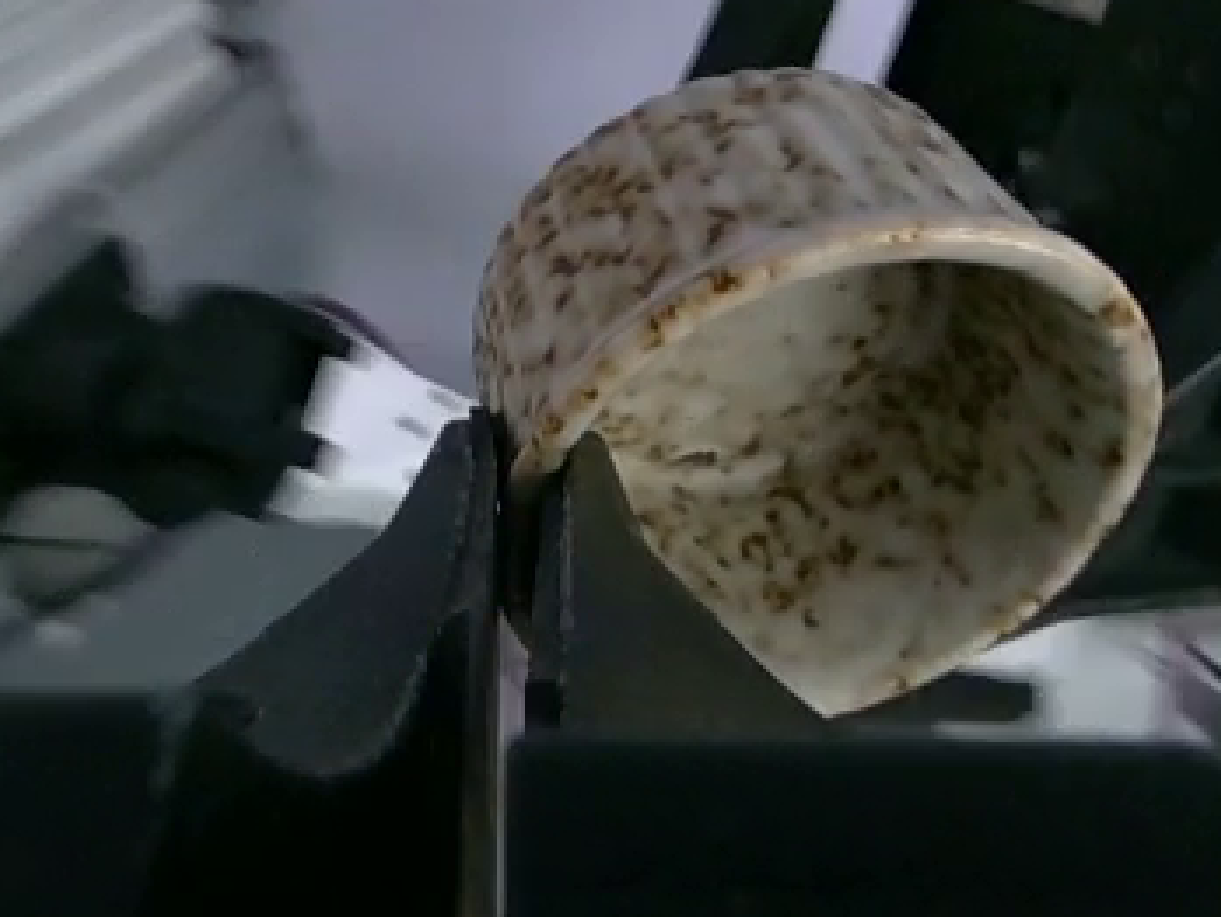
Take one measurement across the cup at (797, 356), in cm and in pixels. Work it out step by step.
Physical size ≈ 7.6 cm
Endpoints: (554, 165), (1077, 576)
Size in pixels = √((1077 − 554)² + (576 − 165)²) = 665 px
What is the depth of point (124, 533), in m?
0.656
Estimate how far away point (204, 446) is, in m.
0.508
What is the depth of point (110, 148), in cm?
66.2
